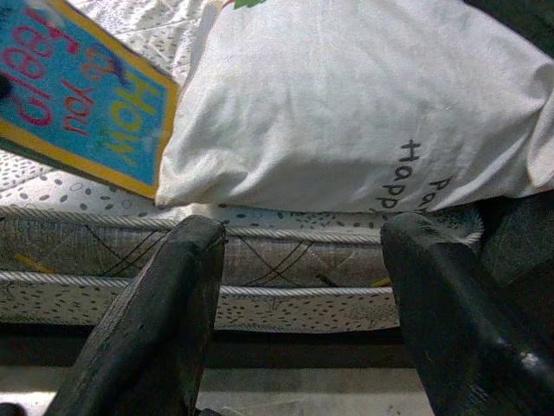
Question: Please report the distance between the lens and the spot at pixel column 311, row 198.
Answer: ~31.4 centimetres

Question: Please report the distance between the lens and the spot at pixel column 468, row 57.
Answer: ~29.6 centimetres

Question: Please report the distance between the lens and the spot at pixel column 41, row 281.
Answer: ~33.8 centimetres

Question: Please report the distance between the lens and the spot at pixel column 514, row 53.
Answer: ~29.6 centimetres

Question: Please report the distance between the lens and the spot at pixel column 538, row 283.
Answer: ~35.5 centimetres

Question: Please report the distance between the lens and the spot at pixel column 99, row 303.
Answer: ~39.2 centimetres

